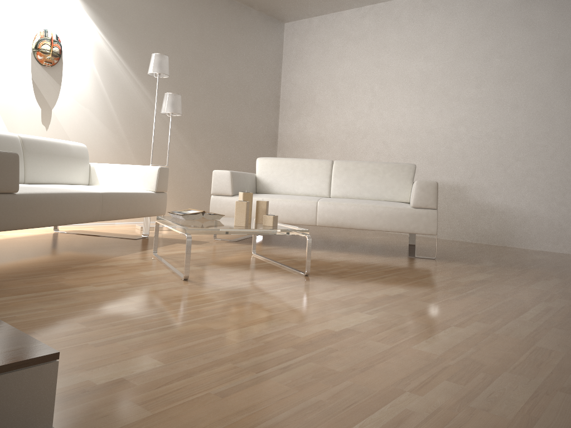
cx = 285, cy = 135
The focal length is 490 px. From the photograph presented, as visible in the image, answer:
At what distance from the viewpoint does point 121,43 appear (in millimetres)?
4995

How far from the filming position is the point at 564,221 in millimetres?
4553

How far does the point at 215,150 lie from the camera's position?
5963 millimetres

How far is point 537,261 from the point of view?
3.87 meters

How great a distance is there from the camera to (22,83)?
4235 mm

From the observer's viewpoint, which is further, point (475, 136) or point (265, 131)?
point (265, 131)

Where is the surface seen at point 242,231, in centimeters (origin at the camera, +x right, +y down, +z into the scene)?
(-22, 50, 255)

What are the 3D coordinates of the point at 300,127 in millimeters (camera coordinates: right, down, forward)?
(209, -109, 6648)

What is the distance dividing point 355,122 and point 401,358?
4761 millimetres

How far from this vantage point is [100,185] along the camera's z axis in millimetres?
3937

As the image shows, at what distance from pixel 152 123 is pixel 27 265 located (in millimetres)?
2846

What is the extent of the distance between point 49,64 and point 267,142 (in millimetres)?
3084

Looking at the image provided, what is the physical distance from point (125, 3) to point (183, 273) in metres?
3.44

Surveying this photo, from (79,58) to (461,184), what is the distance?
407 centimetres

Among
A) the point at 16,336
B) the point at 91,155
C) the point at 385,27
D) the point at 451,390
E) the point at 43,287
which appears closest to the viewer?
the point at 16,336

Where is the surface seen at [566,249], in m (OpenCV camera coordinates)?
(2.60, 1.05, 4.51)

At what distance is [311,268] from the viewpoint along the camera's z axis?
2.94 m

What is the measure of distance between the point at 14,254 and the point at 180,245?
1.12 meters

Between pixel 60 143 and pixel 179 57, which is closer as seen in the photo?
pixel 60 143

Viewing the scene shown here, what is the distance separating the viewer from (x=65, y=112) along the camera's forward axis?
4.53 m

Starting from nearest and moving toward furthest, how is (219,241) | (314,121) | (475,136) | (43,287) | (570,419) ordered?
(570,419), (43,287), (219,241), (475,136), (314,121)

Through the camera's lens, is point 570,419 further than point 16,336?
Yes

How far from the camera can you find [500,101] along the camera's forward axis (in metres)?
5.04
